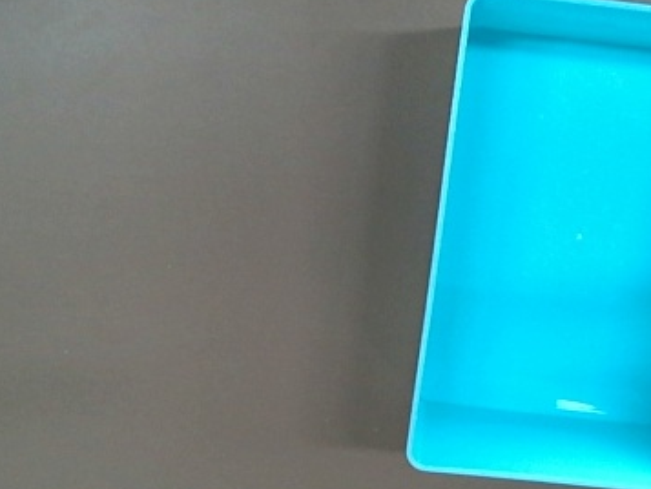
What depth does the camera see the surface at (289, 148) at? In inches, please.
About 21.6 in.
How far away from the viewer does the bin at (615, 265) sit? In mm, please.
Approximately 544 mm.
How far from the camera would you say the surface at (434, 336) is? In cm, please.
Roughly 56.9 cm from the viewpoint.
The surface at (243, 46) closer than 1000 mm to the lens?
yes
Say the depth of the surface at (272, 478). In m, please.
Close to 0.599 m.
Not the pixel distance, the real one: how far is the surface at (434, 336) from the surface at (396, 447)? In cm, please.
I'd say 10.2 cm.
